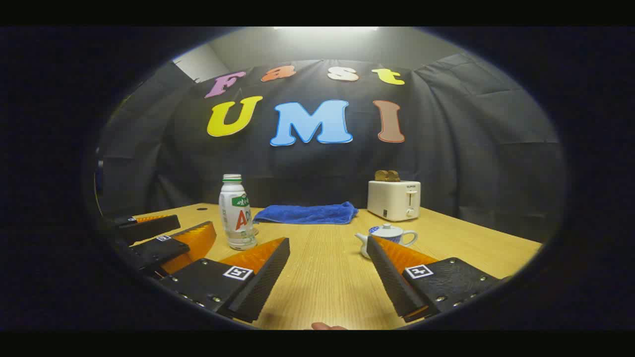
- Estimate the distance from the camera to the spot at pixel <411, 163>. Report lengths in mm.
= 693
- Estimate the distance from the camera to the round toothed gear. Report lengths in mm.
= Can't see any round toothed gear.
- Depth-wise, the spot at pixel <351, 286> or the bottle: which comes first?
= spot at pixel <351, 286>
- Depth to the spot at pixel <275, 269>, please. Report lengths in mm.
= 100
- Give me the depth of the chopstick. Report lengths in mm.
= Not in this picture.
